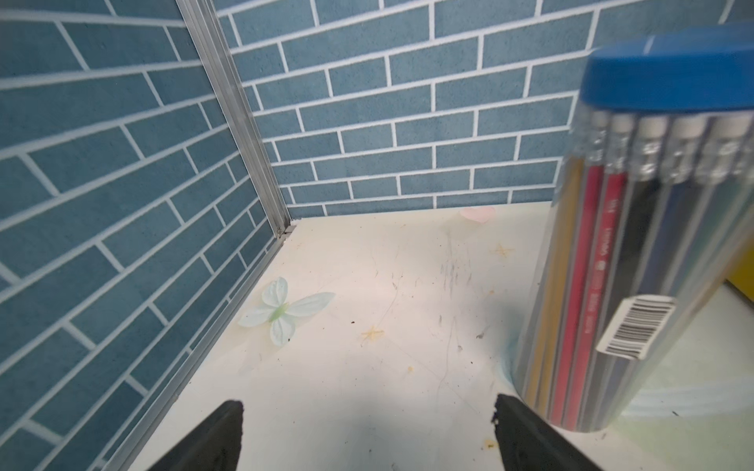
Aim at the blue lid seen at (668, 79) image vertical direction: Up.
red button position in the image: Not in this picture.
